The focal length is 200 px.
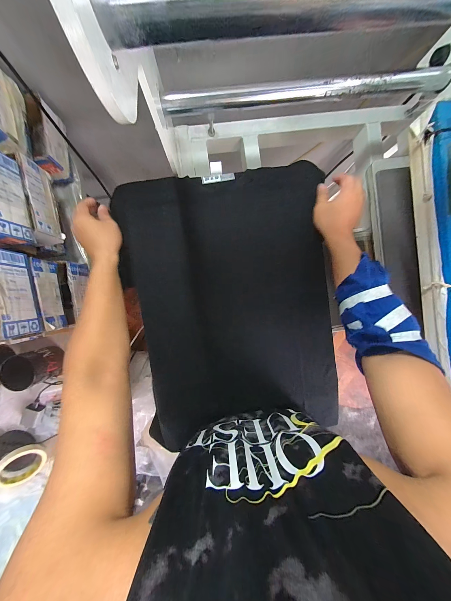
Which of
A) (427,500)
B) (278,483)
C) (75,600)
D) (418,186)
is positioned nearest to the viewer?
(75,600)

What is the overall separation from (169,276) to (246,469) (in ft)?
1.16

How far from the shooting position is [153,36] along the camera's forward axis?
141 millimetres

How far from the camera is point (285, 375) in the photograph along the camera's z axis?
0.45 metres

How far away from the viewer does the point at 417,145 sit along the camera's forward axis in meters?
0.34

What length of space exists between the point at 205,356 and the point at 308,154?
0.95 meters

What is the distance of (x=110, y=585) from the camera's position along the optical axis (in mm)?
139

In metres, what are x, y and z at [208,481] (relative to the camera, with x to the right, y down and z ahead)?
(-0.018, 0.191, 0.212)

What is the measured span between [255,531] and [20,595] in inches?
6.48

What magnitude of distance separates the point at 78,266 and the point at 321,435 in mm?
602

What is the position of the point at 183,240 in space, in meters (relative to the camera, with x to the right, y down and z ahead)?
(-0.090, -0.130, 0.431)

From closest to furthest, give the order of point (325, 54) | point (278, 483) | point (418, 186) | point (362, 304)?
point (278, 483), point (362, 304), point (418, 186), point (325, 54)

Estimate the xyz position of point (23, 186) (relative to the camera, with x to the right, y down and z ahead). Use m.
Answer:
(-0.379, -0.214, 0.376)

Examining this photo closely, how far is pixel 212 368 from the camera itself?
1.502 feet

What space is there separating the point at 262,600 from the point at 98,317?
13.54 inches

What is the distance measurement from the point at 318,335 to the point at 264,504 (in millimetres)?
325

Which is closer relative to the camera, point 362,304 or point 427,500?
point 427,500

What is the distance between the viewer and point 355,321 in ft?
1.05

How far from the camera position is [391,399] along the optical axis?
0.25 m

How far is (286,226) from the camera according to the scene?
45.3 centimetres

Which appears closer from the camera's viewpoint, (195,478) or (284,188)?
(195,478)

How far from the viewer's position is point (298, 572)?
0.439ft

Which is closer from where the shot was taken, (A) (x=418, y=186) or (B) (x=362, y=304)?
(B) (x=362, y=304)
